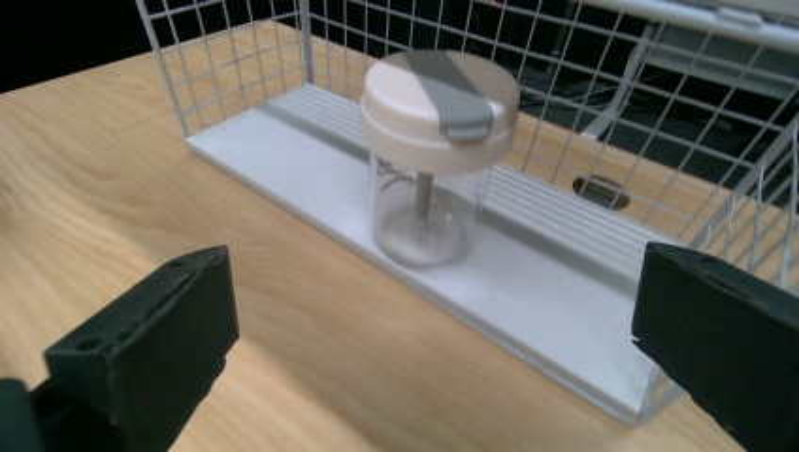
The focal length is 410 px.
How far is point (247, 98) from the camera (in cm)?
44.4
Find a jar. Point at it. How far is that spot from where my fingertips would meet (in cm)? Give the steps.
Where the fingertips would meet: at (431, 249), depth ~ 11.2 cm
Jar: at (440, 102), depth ~ 18.7 cm
Ahead = object depth - fingertip depth = 18.7 - 11.2 = 7.5 cm
Right of the fingertips ~ 1.0 cm
Down from the fingertips ~ -6.3 cm
Total distance = sqrt(ahead**2 + right**2 + down**2) = sqrt(7.5**2 + 1.0**2 + (-6.3)**2) = 9.8 cm
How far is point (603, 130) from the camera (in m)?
1.716
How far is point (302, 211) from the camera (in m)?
0.303
